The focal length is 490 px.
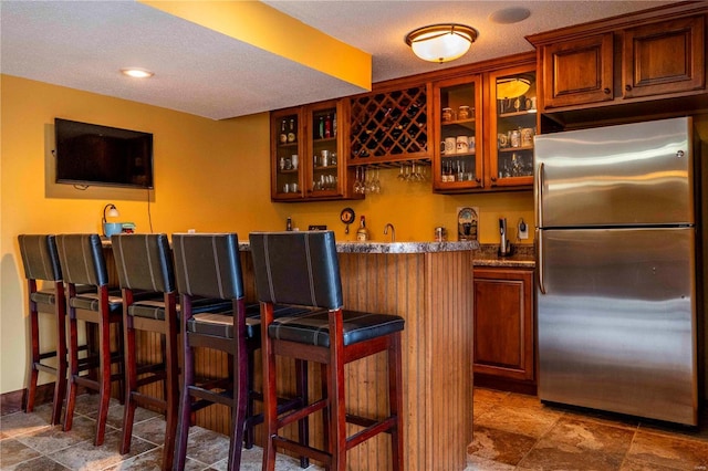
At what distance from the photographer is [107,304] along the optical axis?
2.61 m

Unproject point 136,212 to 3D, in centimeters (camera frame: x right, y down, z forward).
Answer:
(-173, -18, 391)

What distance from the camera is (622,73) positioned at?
2.92 meters

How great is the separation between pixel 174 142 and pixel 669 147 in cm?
363

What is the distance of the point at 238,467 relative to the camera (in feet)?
6.66

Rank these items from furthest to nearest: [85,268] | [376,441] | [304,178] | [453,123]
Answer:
[304,178] → [453,123] → [85,268] → [376,441]

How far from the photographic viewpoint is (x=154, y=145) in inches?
160

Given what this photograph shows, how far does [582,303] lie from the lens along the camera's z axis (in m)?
2.90

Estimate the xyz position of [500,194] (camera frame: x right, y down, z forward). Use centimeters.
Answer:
(117, -33, 391)

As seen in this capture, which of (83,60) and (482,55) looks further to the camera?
(482,55)

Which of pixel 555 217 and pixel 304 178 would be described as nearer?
pixel 555 217

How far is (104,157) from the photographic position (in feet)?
12.0

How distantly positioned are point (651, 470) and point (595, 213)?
1.34 meters

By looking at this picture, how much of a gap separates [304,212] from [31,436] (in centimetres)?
295

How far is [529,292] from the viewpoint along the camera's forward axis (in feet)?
10.6

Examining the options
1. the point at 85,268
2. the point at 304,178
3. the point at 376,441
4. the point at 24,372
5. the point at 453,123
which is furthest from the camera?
the point at 304,178

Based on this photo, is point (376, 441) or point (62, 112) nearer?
point (376, 441)

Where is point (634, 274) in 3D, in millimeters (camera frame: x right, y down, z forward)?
(1572, 220, 2750)

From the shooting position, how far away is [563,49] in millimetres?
3105

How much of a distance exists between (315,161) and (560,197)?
2.29m

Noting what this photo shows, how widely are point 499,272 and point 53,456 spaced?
278 centimetres

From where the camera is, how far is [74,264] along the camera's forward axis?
8.86ft

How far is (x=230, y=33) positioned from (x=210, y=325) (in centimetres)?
150
